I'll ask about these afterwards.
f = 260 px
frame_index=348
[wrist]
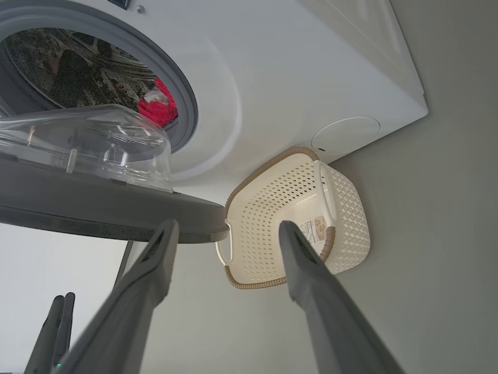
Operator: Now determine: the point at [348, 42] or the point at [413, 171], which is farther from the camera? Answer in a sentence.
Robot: Seen from the camera, of the point at [348, 42] and the point at [413, 171] the further one is the point at [413, 171].
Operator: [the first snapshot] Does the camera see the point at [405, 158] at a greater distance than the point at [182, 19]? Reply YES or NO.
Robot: YES.
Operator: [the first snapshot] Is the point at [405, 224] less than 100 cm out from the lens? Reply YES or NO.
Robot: YES.
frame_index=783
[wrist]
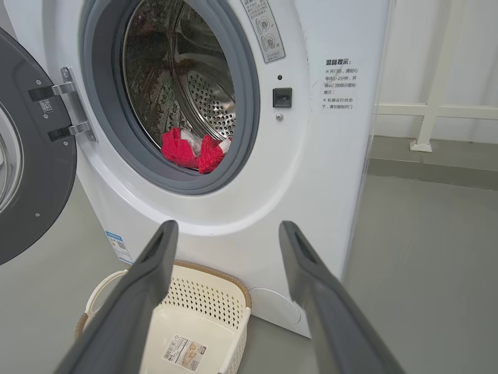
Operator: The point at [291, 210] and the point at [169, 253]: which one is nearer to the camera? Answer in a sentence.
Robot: Between the point at [291, 210] and the point at [169, 253], the one more in the foreground is the point at [169, 253].
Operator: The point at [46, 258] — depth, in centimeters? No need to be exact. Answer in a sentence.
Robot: The estimated depth of the point at [46, 258] from the camera is 76 cm.
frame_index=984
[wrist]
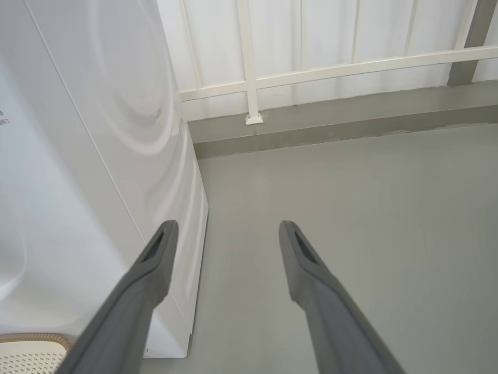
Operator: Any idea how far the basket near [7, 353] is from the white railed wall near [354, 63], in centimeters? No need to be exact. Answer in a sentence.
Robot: Measured point to point, the basket near [7, 353] and the white railed wall near [354, 63] are 128 cm apart.
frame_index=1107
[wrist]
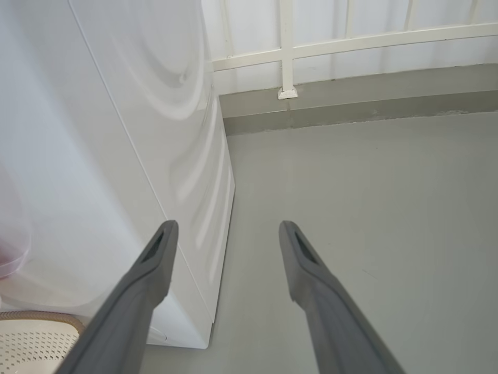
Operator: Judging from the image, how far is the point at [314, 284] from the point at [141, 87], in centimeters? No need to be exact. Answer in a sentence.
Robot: The point at [314, 284] and the point at [141, 87] are 23 cm apart.
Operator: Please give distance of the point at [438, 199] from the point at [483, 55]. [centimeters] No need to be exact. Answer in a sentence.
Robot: A string stretched from the point at [438, 199] to the point at [483, 55] would measure 80 cm.
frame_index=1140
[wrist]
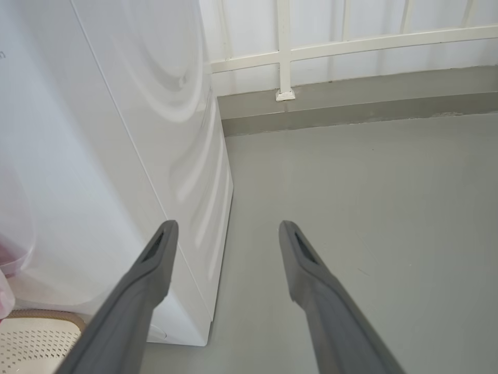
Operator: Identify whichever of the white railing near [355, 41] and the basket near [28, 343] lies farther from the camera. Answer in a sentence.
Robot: Ranking the white railing near [355, 41] and the basket near [28, 343] by depth, the farther comes out as the white railing.
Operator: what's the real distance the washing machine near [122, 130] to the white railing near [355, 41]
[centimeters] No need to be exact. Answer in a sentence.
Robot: In the real scene, the washing machine near [122, 130] and the white railing near [355, 41] are separated by 95 cm, point to point.
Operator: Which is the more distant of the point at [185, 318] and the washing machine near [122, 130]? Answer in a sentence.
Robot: Between the point at [185, 318] and the washing machine near [122, 130], the one lying at greater depth is the point at [185, 318].
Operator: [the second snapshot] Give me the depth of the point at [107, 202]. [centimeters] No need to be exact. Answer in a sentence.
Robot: In camera coordinates, the point at [107, 202] has a depth of 58 cm.
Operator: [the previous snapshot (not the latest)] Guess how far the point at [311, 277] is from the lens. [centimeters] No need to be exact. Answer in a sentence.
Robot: From the look of it, the point at [311, 277] is 8 cm from the camera.
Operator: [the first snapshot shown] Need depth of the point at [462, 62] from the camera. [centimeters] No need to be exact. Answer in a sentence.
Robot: The distance between the lens and the point at [462, 62] is 43 cm.
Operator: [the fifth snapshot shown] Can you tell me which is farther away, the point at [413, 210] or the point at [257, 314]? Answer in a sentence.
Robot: Comparing how far the point at [413, 210] and the point at [257, 314] are from the camera, the farther is the point at [413, 210].
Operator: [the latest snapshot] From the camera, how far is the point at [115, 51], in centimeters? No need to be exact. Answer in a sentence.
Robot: Measured from the camera, the point at [115, 51] is 20 cm away.
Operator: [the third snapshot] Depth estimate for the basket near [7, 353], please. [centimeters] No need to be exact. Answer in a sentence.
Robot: The basket near [7, 353] has a depth from the camera of 37 cm.
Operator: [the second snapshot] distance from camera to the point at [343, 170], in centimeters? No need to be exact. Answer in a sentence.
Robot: The estimated depth of the point at [343, 170] from the camera is 31 cm.
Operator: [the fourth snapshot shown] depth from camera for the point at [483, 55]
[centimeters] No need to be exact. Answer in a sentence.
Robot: The camera's distance to the point at [483, 55] comes out to 102 cm.
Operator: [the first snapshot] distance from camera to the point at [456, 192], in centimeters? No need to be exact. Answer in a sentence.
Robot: From where the picture was taken, the point at [456, 192] is about 40 cm away.
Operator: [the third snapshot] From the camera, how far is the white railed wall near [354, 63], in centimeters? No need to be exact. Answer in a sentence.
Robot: From the lens, the white railed wall near [354, 63] is about 101 cm away.
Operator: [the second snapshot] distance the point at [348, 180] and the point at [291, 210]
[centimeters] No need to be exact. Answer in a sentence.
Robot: The distance from the point at [348, 180] to the point at [291, 210] is 9 cm.
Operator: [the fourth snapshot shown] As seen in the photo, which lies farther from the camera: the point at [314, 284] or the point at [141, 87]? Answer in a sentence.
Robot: Measured from the camera, the farther of the point at [314, 284] and the point at [141, 87] is the point at [141, 87].
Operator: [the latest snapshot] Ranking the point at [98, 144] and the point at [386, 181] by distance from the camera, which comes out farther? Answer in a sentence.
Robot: Depth comparison of the point at [98, 144] and the point at [386, 181]: the farther is the point at [386, 181].
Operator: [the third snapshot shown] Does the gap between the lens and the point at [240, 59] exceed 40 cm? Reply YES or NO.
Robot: YES.
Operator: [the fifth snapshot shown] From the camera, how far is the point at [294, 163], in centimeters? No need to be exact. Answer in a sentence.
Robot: Relative to the camera, the point at [294, 163] sits at a depth of 80 cm.
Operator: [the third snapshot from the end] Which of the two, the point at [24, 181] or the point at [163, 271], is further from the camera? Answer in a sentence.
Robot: Of the point at [24, 181] and the point at [163, 271], the more remote from the camera is the point at [24, 181].
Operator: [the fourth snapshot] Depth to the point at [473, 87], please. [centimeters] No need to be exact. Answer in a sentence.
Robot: Looking through the camera, the point at [473, 87] is about 88 cm away.
